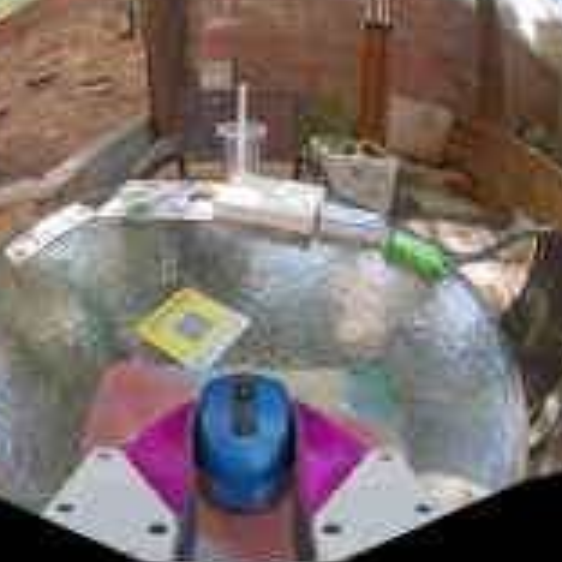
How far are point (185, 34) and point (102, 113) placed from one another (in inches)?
47.43

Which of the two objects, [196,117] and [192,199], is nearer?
[192,199]

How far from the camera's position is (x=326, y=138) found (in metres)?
1.78

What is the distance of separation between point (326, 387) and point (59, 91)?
375.9 cm

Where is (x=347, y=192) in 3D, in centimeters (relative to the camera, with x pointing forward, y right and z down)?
(168.1, 37.8, -48.7)

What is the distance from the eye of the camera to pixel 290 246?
16.80 inches

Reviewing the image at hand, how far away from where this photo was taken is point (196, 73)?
2.64 m

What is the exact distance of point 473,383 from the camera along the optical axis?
10.66 inches

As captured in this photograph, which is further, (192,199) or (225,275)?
(192,199)

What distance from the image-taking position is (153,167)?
3.121 ft

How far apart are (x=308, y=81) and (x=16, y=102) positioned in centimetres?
336.6

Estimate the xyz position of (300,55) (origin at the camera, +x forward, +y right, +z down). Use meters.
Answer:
(2.603, 0.281, -2.289)

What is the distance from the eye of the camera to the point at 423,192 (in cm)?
271.2

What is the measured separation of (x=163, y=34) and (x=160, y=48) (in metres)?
0.16

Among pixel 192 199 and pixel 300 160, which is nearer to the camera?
pixel 192 199

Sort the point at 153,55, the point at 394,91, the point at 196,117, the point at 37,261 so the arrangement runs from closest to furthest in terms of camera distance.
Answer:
the point at 37,261, the point at 196,117, the point at 153,55, the point at 394,91

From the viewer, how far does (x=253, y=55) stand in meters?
2.58

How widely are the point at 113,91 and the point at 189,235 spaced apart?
312.2 cm

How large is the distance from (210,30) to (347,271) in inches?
128.02

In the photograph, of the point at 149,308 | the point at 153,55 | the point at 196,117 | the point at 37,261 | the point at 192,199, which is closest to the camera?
the point at 149,308

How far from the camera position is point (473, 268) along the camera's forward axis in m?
1.78

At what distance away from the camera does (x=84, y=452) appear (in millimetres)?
186

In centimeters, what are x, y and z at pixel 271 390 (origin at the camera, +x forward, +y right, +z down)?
(13.0, -0.3, 4.7)
